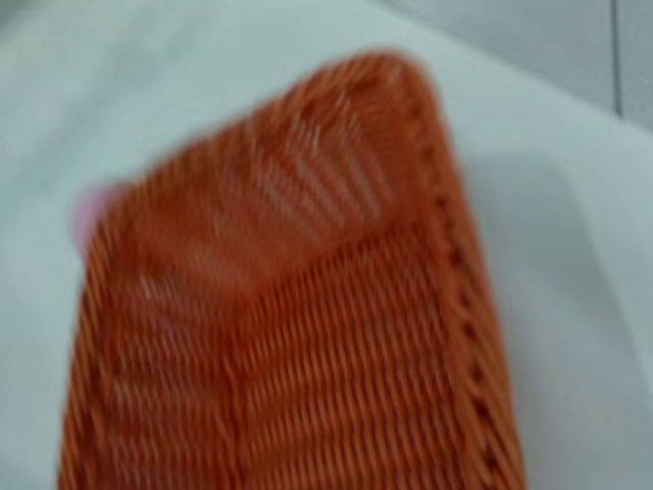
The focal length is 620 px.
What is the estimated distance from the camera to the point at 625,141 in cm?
31.6

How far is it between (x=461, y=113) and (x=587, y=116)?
0.216ft

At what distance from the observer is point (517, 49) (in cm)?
35.8

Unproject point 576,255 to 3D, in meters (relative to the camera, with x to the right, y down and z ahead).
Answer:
(0.118, 0.005, 0.303)

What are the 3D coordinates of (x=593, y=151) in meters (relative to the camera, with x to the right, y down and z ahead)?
(0.133, -0.049, 0.319)

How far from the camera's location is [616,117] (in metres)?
0.323

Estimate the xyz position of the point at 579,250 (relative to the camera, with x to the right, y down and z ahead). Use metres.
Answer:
(0.120, 0.002, 0.303)

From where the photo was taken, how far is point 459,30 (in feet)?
1.233

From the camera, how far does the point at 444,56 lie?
37.1 centimetres

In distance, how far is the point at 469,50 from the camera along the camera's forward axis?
36.8 centimetres

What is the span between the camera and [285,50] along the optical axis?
412 millimetres

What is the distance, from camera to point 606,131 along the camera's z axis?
1.056 feet

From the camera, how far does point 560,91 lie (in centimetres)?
33.9

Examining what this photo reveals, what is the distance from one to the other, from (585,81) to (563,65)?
16mm
